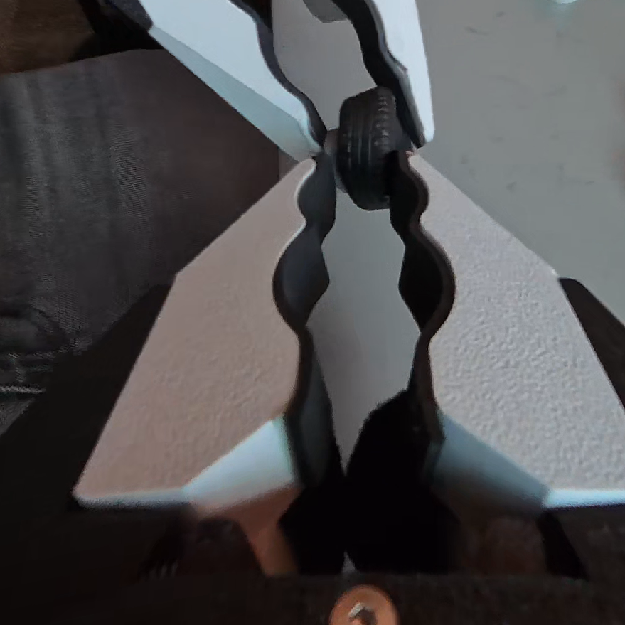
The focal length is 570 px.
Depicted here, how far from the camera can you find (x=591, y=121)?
19.0 cm

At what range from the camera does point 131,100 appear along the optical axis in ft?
1.184

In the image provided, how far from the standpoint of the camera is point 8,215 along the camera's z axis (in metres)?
0.315

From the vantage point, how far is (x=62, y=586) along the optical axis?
0.064 m

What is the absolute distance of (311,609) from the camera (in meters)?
0.055

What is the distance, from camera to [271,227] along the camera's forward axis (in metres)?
0.108

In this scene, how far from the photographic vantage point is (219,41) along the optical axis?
0.137m

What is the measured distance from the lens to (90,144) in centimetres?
34.6

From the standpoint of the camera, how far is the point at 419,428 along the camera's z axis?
0.079m
